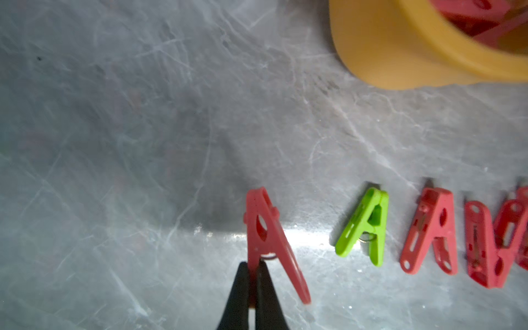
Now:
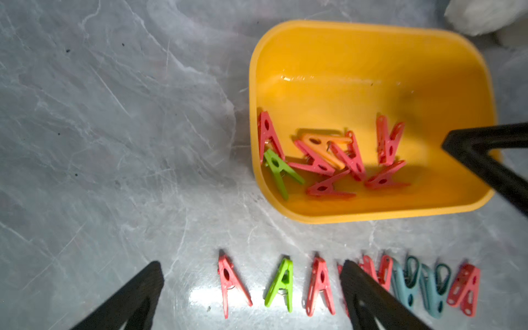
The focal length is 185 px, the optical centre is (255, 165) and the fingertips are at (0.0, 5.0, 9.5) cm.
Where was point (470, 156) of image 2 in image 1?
out of view
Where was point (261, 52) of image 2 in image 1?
out of view
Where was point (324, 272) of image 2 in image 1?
[447, 210]
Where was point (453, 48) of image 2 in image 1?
out of view
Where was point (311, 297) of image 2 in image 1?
[416, 247]
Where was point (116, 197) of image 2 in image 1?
[102, 92]
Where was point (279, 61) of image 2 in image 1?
out of view
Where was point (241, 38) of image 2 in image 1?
out of view
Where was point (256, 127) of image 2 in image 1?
out of view
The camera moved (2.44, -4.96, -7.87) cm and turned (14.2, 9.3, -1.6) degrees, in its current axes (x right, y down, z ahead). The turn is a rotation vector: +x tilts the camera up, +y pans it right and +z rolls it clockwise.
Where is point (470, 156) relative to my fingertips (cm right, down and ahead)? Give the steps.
Match in image 1: out of view, so can't triangulate
Depth by eye ≈ 14.3 cm
Right of the camera = (x − centre x) × depth / focal length = (470 − 255) × 14.3 / 185 = 16.6 cm
Down from the camera = (y − centre y) × depth / focal length = (156 − 165) × 14.3 / 185 = -0.7 cm
From the fingertips = (right, down, depth) − fingertips = (16.6, -0.7, 14.3) − (0.0, 5.0, 9.5) = (16.6, -5.7, 4.8) cm
Between the fingers? no
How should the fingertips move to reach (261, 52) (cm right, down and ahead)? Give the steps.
Match in image 1: out of view, so can't triangulate
Depth by eye ≈ 15.9 cm
Right of the camera ≈ 0.5 cm
Down from the camera ≈ -9.1 cm
From the fingertips = (right, down, depth) − fingertips = (0.5, -9.1, 15.9) − (0.0, 5.0, 9.5) = (0.5, -14.1, 6.4) cm
Between the fingers? no
